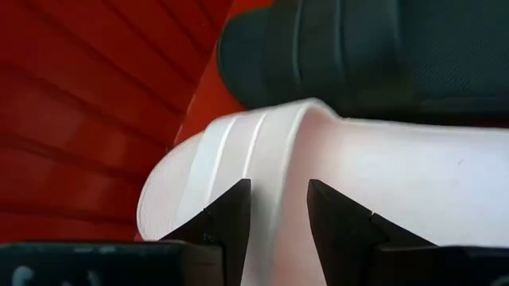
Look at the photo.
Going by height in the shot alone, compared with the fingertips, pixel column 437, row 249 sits lower.
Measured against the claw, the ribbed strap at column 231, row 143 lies left.
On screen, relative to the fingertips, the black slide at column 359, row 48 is higher.
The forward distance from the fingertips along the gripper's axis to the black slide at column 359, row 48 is 3.4 centimetres.
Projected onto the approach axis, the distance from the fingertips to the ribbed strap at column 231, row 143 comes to 3.1 centimetres.
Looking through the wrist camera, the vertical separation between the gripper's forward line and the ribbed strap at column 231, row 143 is 1.0 centimetres up.
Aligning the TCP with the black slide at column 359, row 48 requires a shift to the right.
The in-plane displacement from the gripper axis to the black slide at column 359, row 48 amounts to 3.8 centimetres right and 5.8 centimetres up.
